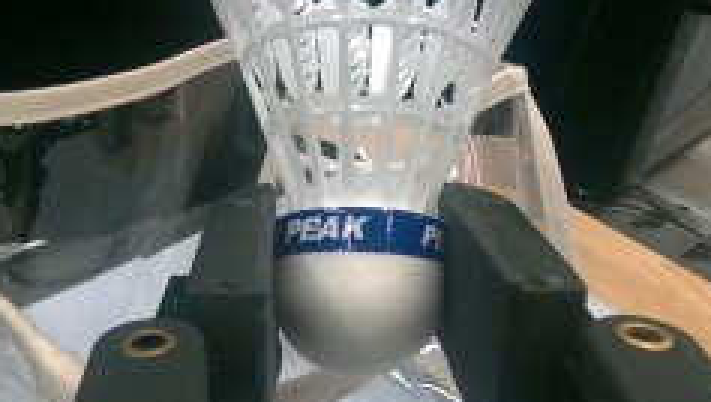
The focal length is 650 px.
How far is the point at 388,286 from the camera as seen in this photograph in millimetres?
96

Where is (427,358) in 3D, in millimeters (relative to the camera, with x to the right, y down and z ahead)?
(39, 87, 355)

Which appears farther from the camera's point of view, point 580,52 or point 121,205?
point 580,52

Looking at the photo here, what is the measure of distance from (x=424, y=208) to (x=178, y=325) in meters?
0.045

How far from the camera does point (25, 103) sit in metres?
0.214

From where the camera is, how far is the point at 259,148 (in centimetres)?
33.2

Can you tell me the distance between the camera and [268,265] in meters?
0.085

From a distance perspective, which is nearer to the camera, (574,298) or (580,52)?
(574,298)

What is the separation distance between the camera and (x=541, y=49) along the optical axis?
4.388ft

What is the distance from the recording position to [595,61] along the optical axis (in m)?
1.350

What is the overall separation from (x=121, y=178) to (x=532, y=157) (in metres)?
0.166

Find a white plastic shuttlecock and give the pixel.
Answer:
[358,76]

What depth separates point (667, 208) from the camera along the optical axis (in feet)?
5.601

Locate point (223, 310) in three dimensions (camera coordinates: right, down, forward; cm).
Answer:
(-1.6, 1.3, 7.5)

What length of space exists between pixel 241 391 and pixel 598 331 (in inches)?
1.68

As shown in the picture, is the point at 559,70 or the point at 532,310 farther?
the point at 559,70

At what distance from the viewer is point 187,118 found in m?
0.279

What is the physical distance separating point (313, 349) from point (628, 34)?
4.564 feet
